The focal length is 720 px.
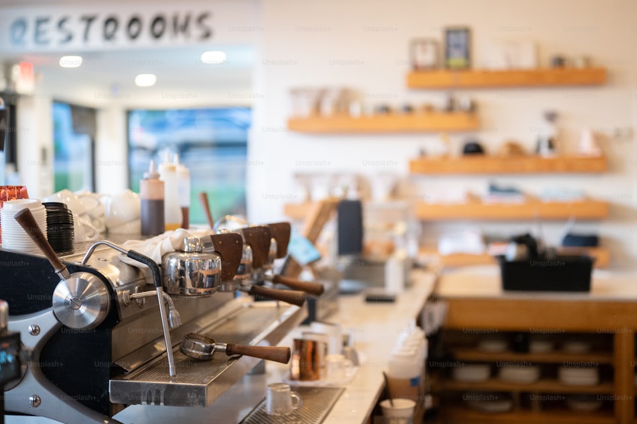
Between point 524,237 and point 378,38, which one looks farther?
point 378,38

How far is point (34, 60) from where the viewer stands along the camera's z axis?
6.92m

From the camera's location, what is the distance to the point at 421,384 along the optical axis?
2504 millimetres

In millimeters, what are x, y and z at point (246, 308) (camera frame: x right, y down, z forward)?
(-230, 306, 2283)

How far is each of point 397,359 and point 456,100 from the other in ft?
12.9

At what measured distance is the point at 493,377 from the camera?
12.7ft

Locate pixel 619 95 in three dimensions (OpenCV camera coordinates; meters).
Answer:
(2.37, -0.91, 5.66)

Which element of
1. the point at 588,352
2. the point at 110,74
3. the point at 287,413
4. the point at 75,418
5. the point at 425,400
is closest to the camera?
the point at 75,418

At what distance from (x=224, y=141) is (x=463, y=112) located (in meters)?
4.40

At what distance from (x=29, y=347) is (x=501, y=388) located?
286 centimetres

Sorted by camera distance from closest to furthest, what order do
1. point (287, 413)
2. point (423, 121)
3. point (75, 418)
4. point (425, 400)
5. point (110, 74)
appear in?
point (75, 418)
point (287, 413)
point (425, 400)
point (423, 121)
point (110, 74)

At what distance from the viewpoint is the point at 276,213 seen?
6.11 metres

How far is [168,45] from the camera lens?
626 centimetres

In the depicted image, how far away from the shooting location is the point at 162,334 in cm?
171

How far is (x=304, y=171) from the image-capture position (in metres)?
6.10

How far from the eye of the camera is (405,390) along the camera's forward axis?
2.23 meters

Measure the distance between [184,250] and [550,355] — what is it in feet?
9.06

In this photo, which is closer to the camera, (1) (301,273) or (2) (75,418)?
(2) (75,418)

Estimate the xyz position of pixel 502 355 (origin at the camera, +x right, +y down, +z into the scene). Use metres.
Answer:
(0.96, 0.75, 3.75)

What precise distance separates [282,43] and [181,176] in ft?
13.4

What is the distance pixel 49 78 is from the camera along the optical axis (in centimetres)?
763

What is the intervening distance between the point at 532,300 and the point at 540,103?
8.34 ft
